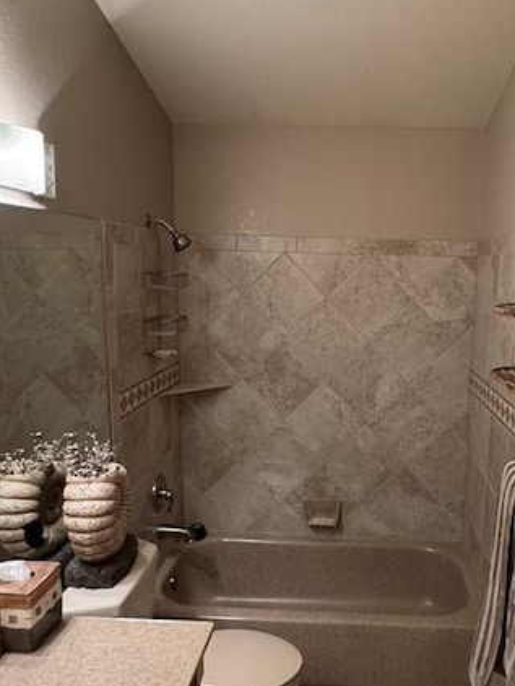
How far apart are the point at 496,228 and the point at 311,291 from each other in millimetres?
928

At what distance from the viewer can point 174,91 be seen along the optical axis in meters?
2.68

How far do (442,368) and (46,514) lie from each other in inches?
74.7

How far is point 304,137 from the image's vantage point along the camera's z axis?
287cm

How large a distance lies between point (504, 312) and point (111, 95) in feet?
5.26

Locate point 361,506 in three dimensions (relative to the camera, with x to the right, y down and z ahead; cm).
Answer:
(55, 85, 296)

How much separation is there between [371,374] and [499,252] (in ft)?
2.91

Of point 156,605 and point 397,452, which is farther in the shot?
point 397,452

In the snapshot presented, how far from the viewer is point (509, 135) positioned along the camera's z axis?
2.25 metres

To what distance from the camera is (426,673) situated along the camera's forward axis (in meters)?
2.24

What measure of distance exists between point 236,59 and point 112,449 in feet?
5.16

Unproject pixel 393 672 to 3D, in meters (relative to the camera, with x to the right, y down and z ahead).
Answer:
(0.56, 1.33, 2.27)

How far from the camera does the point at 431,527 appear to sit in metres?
2.92

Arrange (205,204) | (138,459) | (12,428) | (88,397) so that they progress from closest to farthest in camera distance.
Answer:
(12,428) < (88,397) < (138,459) < (205,204)

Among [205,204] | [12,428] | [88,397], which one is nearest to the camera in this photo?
[12,428]

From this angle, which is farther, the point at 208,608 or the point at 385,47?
the point at 208,608

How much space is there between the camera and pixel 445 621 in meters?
2.24

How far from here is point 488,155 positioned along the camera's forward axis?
2.66 metres

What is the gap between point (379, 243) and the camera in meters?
2.85

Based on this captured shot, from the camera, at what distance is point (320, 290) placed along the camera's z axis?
2901mm

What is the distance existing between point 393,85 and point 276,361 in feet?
4.50

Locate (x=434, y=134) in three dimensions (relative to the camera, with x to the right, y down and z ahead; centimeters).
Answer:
(86, -100, 276)
